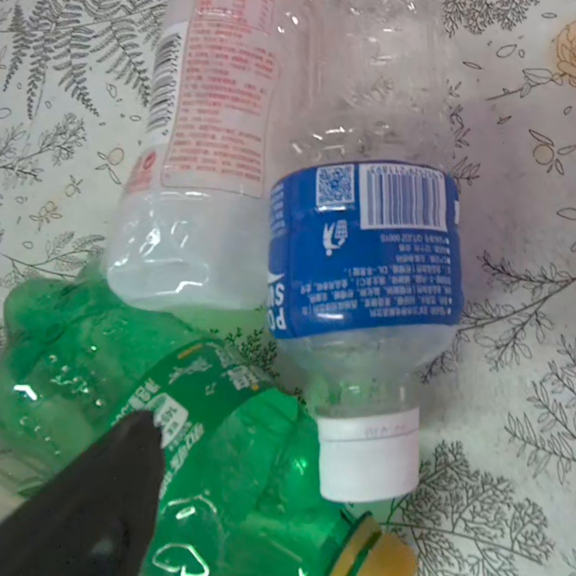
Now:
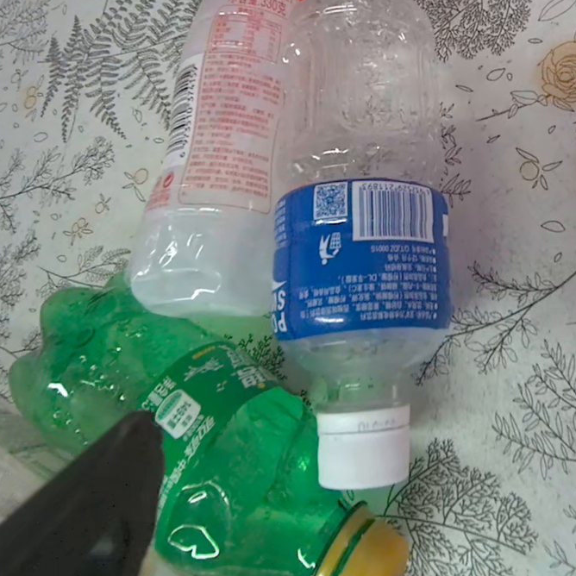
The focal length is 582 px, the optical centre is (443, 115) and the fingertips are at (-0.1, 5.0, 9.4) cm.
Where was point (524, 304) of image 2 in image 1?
[539, 297]
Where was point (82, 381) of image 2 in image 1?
[52, 382]
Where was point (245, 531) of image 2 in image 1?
[238, 549]
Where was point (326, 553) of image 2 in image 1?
[330, 571]
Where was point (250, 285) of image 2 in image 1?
[241, 277]
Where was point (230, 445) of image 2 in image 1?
[222, 454]
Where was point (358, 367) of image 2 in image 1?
[361, 367]
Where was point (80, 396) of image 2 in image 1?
[51, 399]
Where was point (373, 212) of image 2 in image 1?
[382, 197]
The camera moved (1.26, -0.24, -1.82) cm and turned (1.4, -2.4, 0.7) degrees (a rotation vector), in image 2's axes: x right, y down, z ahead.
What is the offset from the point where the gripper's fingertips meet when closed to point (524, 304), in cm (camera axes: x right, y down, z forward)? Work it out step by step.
Same point in image 1: (539, 297)
Lens distortion: small
Without the rotation = (539, 297) rotated by (-1.4, 2.4, -0.7) degrees = (567, 313)
Parallax in x = 567 - 524 = 43 px
Pixels from centre = 567 - 443 = 124 px
Depth = (focal length * move right - pixels from centre * move ahead) / parallax = (582 * 1.26 - 124 * (-1.82)) / 43 = (733.32 - (-225.68)) / 43 = 959 / 43 = 22.3 cm
Right of the camera ≈ 3.1 cm
Down from the camera ≈ 6.8 cm
From the fingertips = (right, down, depth) - fingertips = (3.1, 6.8, 22.3) - (-0.1, 5.0, 9.4) = (3.2, 1.8, 12.9) cm
If I closed now, would that point be between the fingertips? no
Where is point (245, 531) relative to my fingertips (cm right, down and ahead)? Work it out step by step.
Same point in image 1: (238, 549)
Lens distortion: small
Without the rotation = (238, 549) rotated by (-1.4, 2.4, -0.7) degrees = (267, 568)
Parallax in y = 568 - 531 = 37 px
Pixels from centre = 568 - 115 = 453 px
Depth = (focal length * move down - pixels from centre * move ahead) / parallax = (582 * (-0.24) - 453 * (-1.82)) / 37 = (-139.68 - (-824.46)) / 37 = 684.78 / 37 = 18.5 cm
Right of the camera ≈ -6.3 cm
Down from the camera ≈ 12.4 cm
From the fingertips = (right, down, depth) - fingertips = (-6.3, 12.4, 18.5) - (-0.1, 5.0, 9.4) = (-6.2, 7.4, 9.1) cm
If I closed now, would that point be between the fingertips? no
